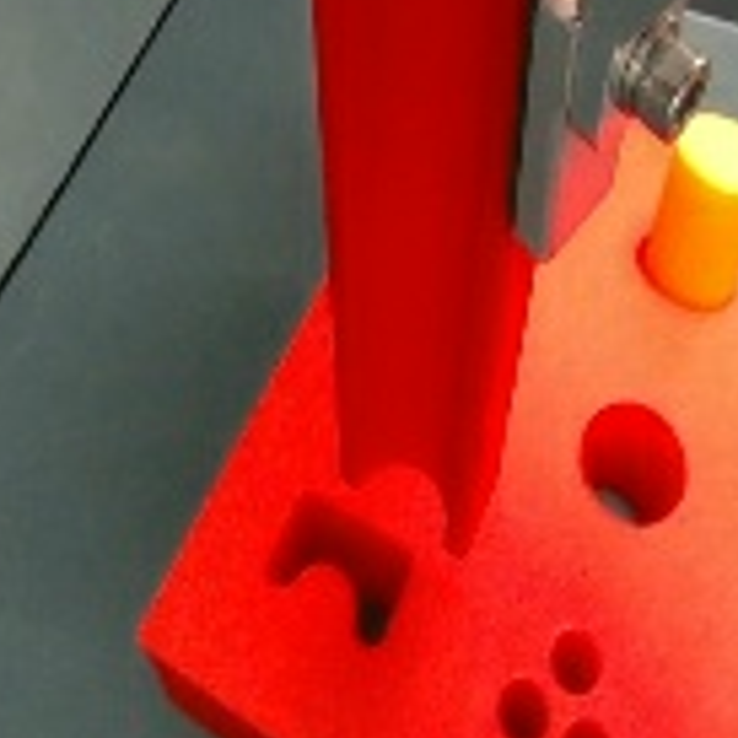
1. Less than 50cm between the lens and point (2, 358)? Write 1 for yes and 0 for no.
1
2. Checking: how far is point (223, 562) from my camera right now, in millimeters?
Around 274mm.
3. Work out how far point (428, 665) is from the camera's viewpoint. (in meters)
Around 0.259m.
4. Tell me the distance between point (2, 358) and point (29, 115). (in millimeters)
Around 88mm.
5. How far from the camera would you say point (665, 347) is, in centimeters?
Around 30.2cm.
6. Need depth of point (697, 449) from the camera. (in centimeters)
Around 28.5cm.
